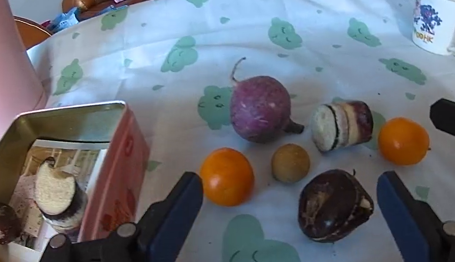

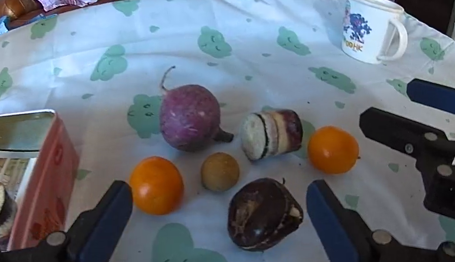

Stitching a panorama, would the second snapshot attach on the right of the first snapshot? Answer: yes
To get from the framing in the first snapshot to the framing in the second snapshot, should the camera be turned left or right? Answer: right
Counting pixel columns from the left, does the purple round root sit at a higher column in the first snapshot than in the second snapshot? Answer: yes
